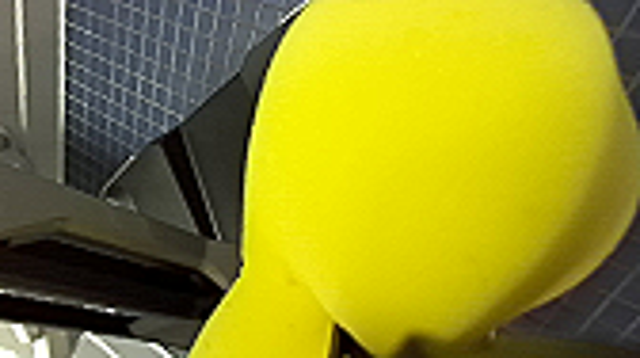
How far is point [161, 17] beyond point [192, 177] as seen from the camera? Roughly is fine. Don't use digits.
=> twenty-six centimetres
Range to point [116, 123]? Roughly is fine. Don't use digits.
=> ninety-seven centimetres
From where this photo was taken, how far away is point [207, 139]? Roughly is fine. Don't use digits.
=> fifty-three centimetres
